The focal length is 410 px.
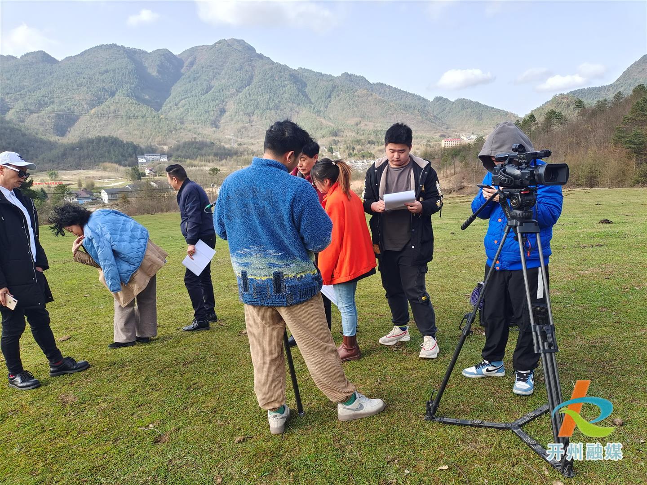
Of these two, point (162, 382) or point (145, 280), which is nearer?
point (162, 382)

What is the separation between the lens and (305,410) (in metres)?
3.53

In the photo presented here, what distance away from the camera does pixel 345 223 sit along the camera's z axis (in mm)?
4113

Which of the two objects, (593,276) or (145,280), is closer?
(145,280)

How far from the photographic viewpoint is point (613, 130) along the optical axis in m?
59.0

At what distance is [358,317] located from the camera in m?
6.10

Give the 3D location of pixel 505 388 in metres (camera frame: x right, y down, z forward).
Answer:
(1.60, 1.28, 3.58)

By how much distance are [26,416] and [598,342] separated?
18.8 feet

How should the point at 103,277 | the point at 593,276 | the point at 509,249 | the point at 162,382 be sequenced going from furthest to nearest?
the point at 593,276 → the point at 103,277 → the point at 162,382 → the point at 509,249

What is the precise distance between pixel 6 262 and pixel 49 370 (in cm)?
138

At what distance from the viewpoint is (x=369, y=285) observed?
8.23m

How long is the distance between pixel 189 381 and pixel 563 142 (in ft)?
249

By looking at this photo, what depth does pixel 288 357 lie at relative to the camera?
11.2 ft

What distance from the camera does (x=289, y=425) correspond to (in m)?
3.31

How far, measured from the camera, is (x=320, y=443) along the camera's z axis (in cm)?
301

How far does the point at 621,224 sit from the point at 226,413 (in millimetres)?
14982

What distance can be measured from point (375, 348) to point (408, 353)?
15.9 inches

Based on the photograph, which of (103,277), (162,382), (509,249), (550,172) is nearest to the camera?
(550,172)

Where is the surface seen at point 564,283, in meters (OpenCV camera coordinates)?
(4.09, 0.70, 6.91)

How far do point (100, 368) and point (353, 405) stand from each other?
3151mm

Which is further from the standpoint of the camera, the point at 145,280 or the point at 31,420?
the point at 145,280

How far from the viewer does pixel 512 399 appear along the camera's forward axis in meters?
3.40

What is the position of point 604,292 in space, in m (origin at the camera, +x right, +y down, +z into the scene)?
(4.30, 0.76, 6.21)
